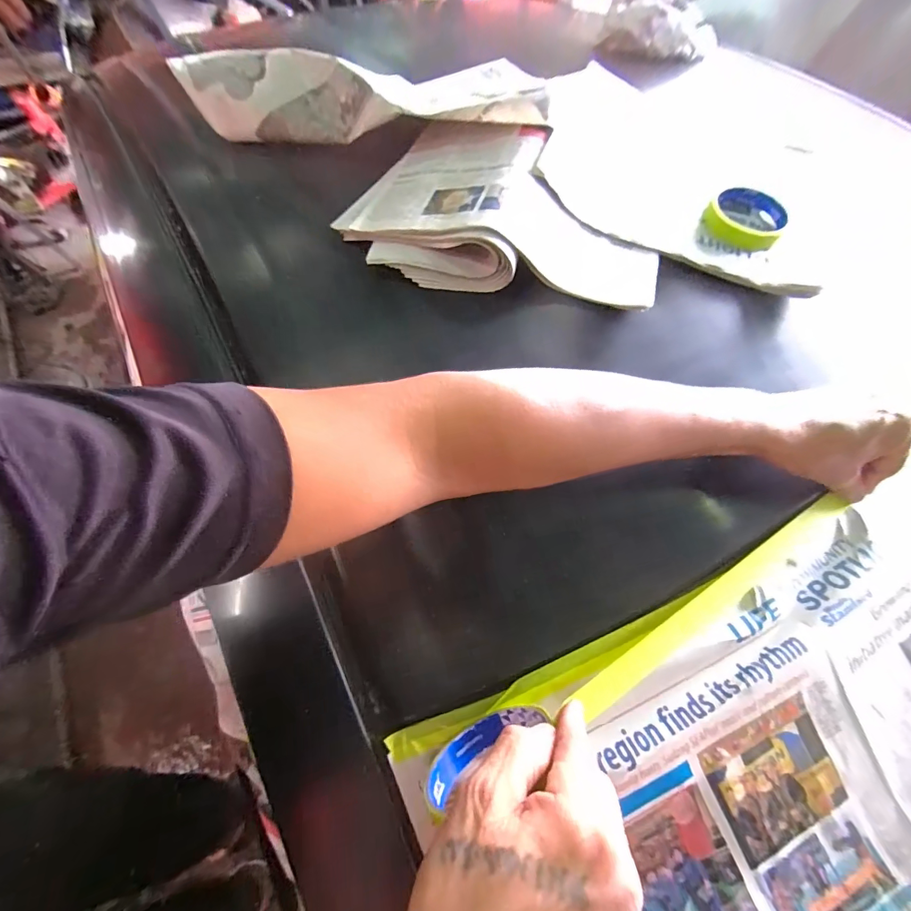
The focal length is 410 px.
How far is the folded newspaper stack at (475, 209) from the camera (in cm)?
42.2
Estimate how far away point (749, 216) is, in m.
0.443
